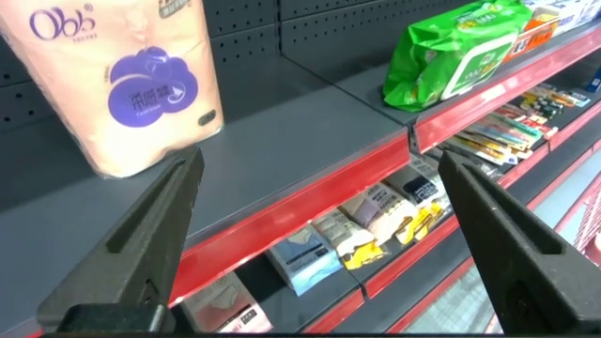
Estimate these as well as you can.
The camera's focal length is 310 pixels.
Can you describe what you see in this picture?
I see dark store shelves with red front edges, holding a large peach-coloured pack with purple print, a bright green pack and rows of smaller packaged goods on the lower shelf.
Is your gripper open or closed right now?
It is open
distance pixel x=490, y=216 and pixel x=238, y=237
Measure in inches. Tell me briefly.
roughly 9.6 inches
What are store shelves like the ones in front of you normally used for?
Displaying and storing products
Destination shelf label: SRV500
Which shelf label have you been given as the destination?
The destination shelf label is SRV500.
